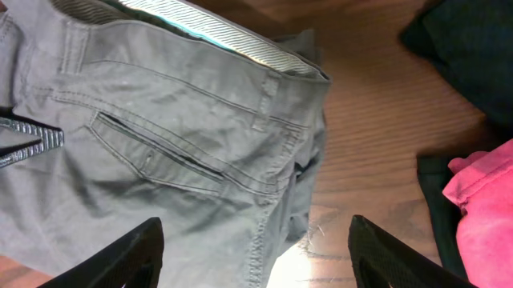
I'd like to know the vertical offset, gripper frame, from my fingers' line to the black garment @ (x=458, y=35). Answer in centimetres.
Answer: Up: 6.4 centimeters
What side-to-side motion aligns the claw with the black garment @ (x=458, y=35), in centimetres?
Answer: Right: 16.6 centimeters
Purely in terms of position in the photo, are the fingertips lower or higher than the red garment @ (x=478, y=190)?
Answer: Lower
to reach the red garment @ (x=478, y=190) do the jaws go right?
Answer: Yes
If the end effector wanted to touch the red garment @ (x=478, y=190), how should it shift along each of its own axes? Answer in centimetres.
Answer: Right: 17.4 centimeters, down: 4.6 centimeters, forward: 9.6 centimeters
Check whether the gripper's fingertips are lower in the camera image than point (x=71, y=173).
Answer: Yes
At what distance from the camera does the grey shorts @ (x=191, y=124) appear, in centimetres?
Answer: ~23.7 centimeters
